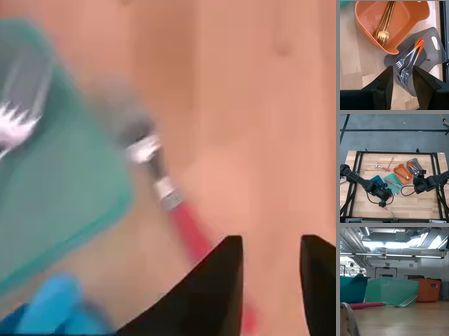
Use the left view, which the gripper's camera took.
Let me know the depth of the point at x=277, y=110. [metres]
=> 0.287 m.
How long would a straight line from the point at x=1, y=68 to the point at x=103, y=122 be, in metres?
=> 0.069 m.
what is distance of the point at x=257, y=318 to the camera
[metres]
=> 0.264 m.
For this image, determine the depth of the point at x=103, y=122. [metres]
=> 0.295 m.
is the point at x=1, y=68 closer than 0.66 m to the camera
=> Yes.
